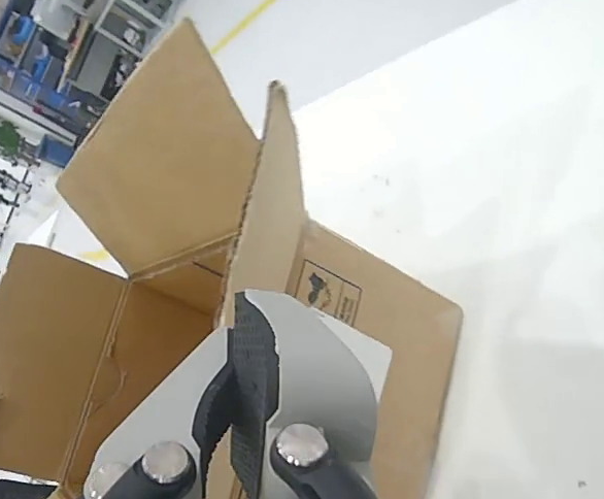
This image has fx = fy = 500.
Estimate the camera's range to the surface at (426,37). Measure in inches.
64.4
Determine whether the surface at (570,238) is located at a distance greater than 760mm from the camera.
No.
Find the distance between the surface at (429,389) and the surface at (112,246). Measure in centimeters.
34.7
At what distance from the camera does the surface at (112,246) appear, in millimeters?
508
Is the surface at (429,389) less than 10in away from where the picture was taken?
No.
